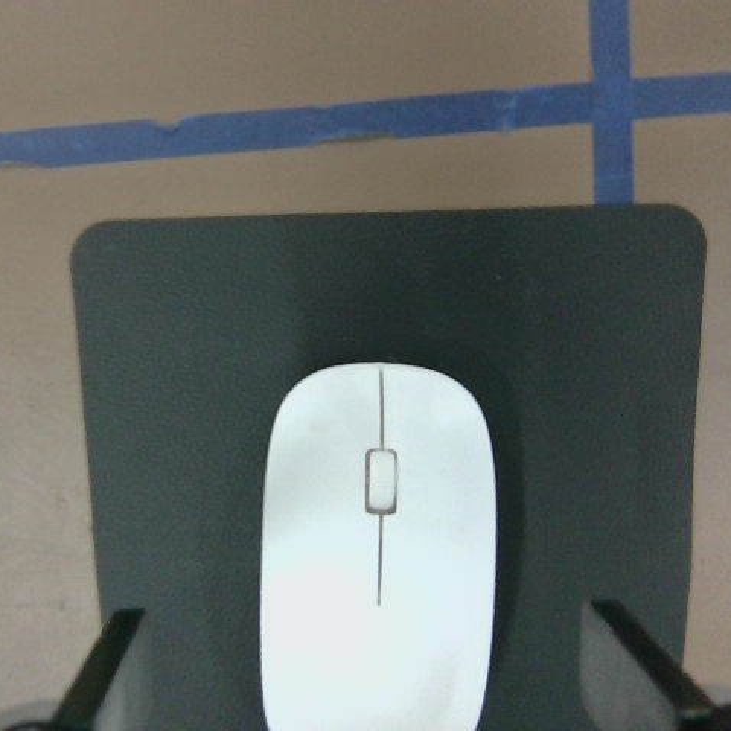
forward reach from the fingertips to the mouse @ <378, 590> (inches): 0.7
